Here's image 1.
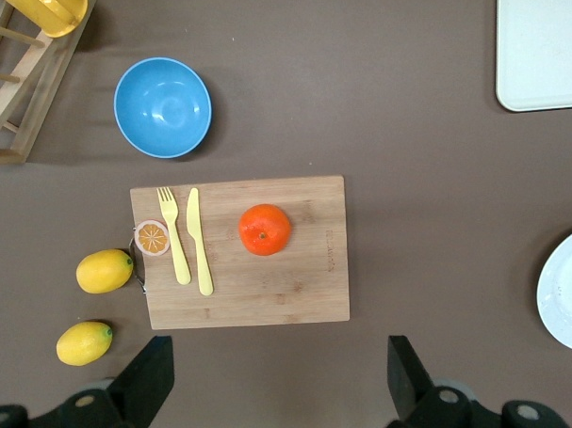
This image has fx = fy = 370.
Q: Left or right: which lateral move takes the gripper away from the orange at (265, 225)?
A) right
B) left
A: A
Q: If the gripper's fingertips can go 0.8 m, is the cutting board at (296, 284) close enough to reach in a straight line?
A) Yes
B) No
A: A
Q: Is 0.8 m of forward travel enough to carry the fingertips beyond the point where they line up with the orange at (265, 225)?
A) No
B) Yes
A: B
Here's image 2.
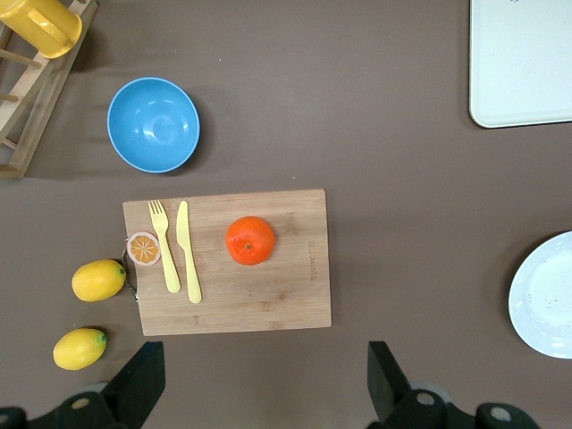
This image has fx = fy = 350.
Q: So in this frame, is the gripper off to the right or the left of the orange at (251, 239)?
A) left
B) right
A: B
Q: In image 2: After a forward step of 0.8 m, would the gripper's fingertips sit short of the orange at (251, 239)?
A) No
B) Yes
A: A
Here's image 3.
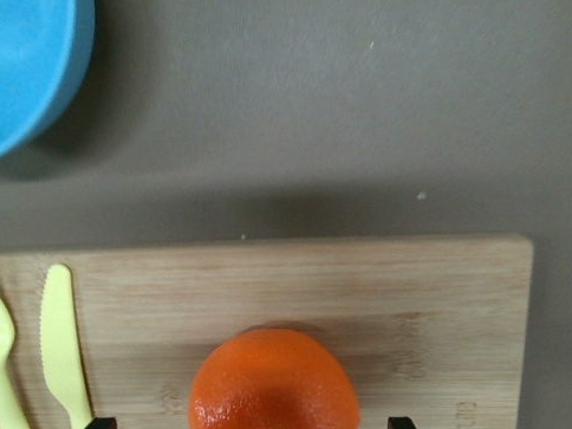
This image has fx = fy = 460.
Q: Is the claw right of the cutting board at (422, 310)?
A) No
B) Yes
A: A
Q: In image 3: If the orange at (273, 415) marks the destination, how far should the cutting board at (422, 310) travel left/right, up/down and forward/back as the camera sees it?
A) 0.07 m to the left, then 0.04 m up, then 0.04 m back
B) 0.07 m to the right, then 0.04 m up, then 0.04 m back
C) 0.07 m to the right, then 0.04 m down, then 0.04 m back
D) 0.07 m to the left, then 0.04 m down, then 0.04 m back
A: D
